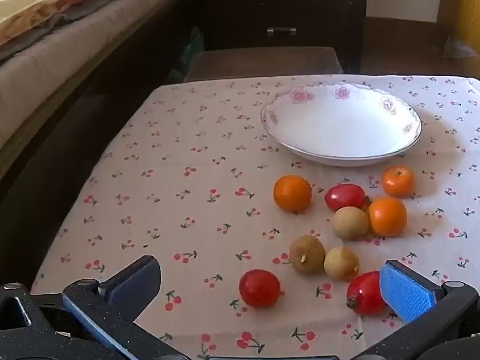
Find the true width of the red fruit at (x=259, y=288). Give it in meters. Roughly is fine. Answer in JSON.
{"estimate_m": 0.03}
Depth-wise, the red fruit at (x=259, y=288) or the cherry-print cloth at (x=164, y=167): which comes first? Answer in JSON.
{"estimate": "red fruit"}
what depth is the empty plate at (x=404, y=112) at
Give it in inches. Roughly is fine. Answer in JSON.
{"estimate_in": 16}
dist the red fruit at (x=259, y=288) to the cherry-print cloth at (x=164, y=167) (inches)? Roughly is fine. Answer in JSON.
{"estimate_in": 8}
